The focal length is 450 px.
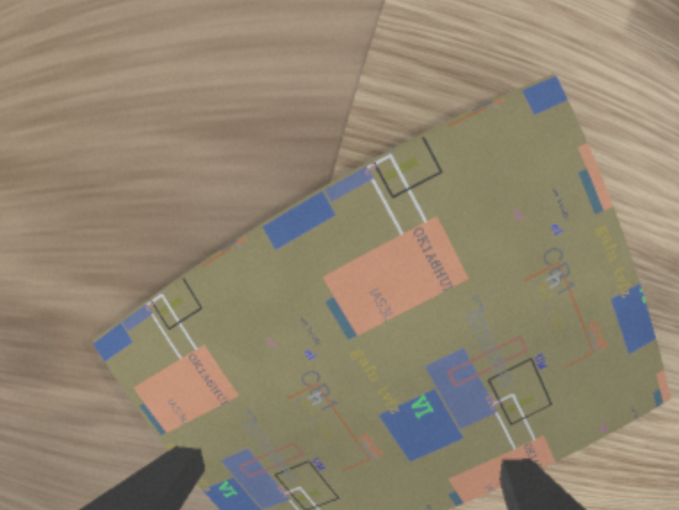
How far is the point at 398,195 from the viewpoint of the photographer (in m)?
0.129

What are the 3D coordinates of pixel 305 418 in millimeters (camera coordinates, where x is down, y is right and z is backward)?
(55, -13, -147)

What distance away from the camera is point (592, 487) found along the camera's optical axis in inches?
6.59

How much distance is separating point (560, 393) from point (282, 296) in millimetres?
98

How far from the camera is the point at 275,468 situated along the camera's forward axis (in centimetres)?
15.4

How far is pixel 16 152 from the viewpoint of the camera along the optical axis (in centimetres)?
17.2

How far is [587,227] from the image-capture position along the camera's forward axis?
0.123m

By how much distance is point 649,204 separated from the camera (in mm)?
141

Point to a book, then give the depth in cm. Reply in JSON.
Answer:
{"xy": [401, 334], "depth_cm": 13.7}

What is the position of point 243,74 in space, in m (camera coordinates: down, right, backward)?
(-0.066, -0.036, -0.154)

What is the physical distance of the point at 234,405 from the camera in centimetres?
15.0

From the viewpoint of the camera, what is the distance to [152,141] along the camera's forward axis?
0.163 m
